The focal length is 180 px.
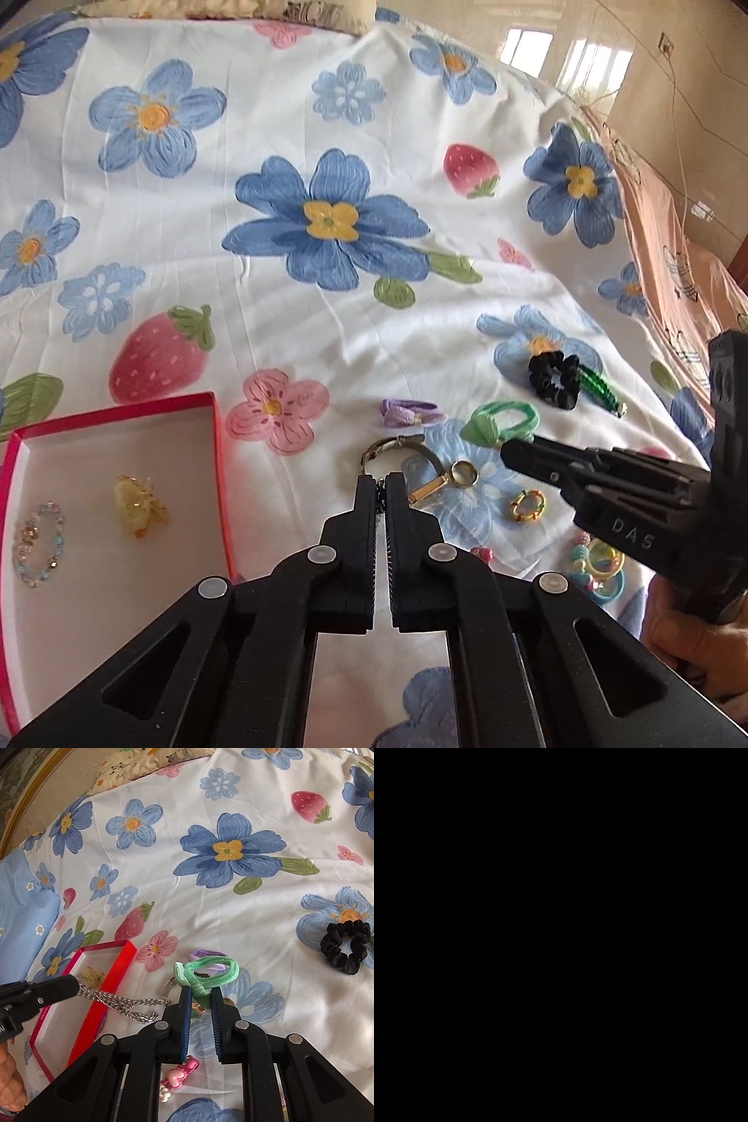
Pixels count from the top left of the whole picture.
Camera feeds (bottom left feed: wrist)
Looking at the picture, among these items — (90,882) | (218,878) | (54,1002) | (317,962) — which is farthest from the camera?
(90,882)

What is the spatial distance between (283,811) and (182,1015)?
0.510 metres

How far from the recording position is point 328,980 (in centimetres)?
13.4

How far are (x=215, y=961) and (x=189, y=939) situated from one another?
0.404 ft

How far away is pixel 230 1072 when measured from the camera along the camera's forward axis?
12.2 cm

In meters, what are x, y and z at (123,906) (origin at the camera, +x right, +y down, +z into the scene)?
(-0.174, -0.078, 0.462)

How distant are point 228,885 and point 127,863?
1.168ft

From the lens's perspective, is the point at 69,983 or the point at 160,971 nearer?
the point at 69,983

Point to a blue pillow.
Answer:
(11, 920)

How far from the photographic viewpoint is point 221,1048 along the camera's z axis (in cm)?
6.6

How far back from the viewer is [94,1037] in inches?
7.87

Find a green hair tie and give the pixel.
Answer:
(210, 971)

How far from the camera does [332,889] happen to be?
0.215m

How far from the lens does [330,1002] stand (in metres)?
0.121

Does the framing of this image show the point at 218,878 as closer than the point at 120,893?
Yes

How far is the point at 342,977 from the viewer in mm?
126

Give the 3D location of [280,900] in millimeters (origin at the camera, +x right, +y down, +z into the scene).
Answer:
(143, -55, 242)

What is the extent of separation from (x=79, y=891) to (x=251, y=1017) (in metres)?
0.722

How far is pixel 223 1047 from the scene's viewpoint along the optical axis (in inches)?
2.58
